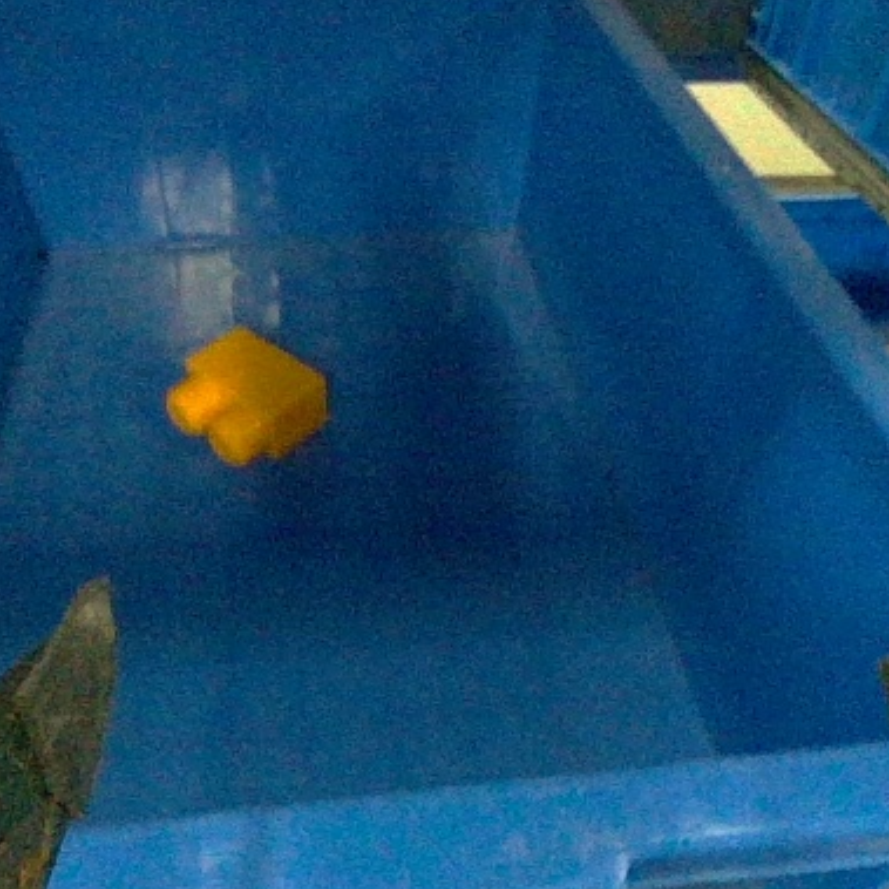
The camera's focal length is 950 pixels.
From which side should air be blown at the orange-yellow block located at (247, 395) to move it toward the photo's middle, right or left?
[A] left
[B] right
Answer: A
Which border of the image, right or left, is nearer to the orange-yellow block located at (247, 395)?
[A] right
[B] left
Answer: B
